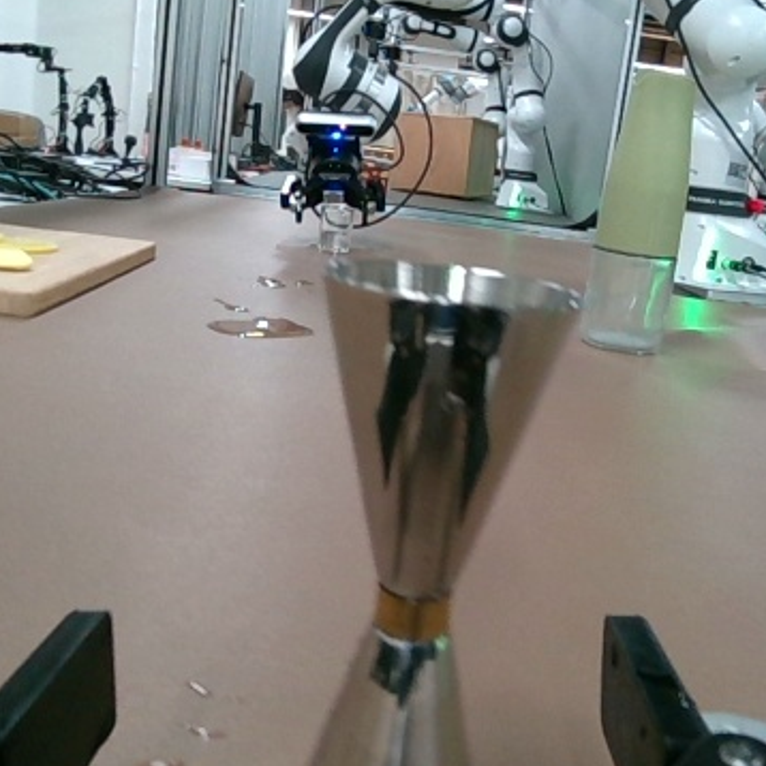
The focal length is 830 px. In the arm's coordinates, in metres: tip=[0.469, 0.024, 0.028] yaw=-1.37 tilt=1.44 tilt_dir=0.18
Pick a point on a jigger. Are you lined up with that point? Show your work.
Jigger: at (424, 523)
Spot straight below the gripper: (362, 630)
Error right in the picture ≈ 0.009 m
Error up in the picture ≈ -0.016 m, after correcting for the viewing angle (in raw pixels, the point is above the landing spot)
Picture right, in the arm's axes = (cos(yaw), sin(yaw)) = (cos(-1.37), sin(-1.37)) = (0.199, -0.980)
Picture up, in the arm's axes = (-sin(yaw), cos(yaw)) = (0.980, 0.199)
Move = error right × picture right + error up × picture up = 0.009 × (0.199, -0.980) + (-0.016) × (0.980, 0.199) = (-0.014, -0.012) m
Goal = tip + move = (0.469, 0.024) + (-0.014, -0.012) = (0.455, 0.012) m
Distance to move = √((-0.014)² + (-0.012)²) = 0.018 m
Lined up (within 0.02 m)? 0.018 < 0.02, so yes
